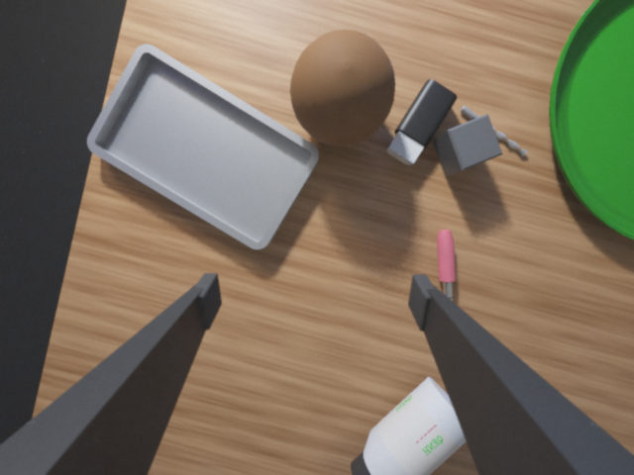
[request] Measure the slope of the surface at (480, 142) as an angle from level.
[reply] 0 deg
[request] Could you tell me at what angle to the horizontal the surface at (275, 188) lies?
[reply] 0 deg
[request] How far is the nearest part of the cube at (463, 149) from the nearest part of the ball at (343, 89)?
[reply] 1.6 inches
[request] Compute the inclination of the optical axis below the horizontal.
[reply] 87 deg
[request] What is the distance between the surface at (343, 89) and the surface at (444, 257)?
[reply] 5.4 inches
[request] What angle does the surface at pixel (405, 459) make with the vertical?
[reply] 69 deg
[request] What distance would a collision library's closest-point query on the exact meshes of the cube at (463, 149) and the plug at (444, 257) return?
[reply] 1.6 inches
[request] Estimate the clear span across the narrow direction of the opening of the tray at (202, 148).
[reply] 3.0 inches
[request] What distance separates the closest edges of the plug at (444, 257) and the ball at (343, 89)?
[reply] 3.4 inches
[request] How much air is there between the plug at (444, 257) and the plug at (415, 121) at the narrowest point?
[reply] 2.1 inches
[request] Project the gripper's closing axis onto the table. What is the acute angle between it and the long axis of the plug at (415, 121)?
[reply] 59 deg
